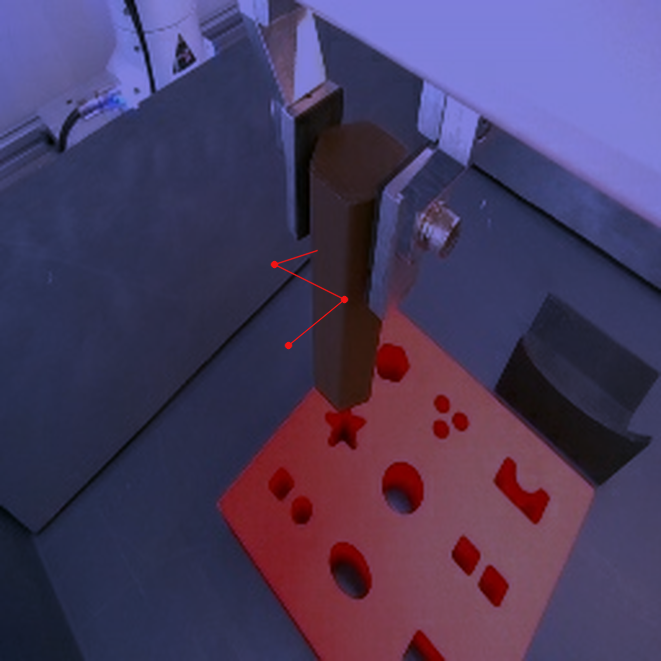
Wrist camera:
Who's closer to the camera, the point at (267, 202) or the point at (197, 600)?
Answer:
The point at (197, 600).
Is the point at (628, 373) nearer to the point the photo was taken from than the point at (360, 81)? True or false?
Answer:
True.
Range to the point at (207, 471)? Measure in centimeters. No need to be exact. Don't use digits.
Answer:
Forty-one centimetres.
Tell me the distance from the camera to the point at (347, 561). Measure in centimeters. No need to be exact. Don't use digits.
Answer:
Thirty-five centimetres.
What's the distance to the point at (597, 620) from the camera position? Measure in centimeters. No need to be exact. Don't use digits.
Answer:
Thirty-four centimetres.
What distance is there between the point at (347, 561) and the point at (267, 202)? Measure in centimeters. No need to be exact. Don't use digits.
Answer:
Thirty-one centimetres.
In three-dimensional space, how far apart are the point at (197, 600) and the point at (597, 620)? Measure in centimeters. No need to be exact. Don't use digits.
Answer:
Thirty-four centimetres.
